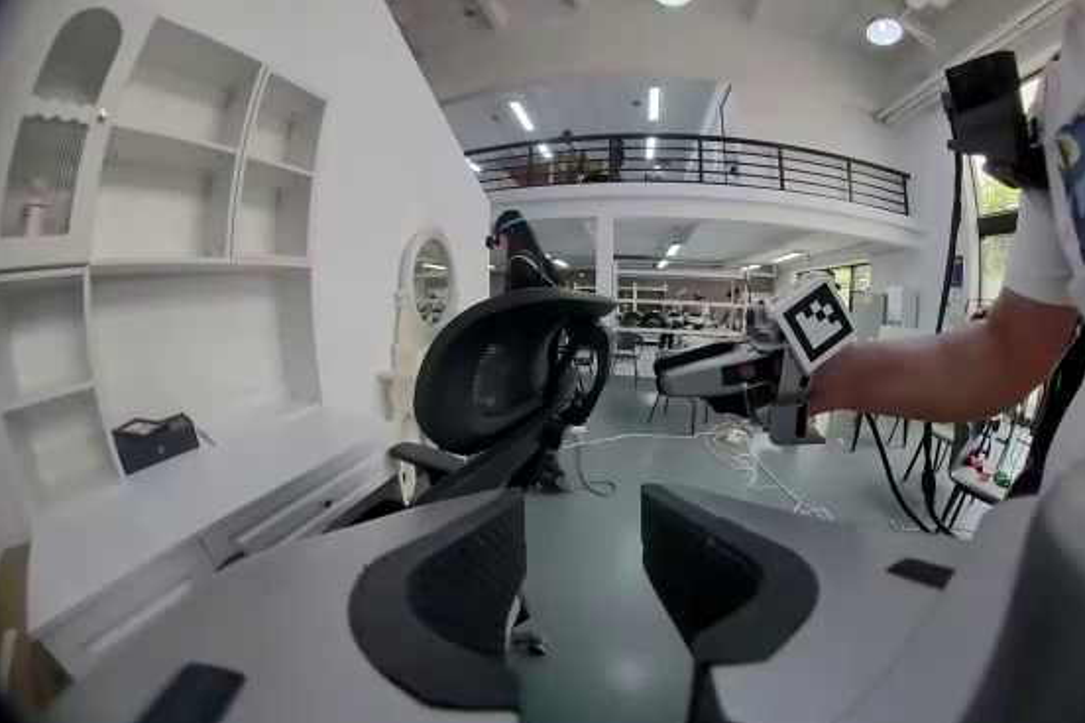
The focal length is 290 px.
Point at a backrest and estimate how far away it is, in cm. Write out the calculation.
Pixel: (486, 370)
Edges: (417, 415), (607, 299)
Apparent span = √((607 - 417)² + (415 - 299)²) = 223 px
True span ≈ 21.0 cm
Distance from the camera = focal length × true span / apparent span = 290 × 21.0 / 223 = 27.3 cm
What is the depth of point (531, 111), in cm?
506.4
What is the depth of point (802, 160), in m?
3.626
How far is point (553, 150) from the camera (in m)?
4.551
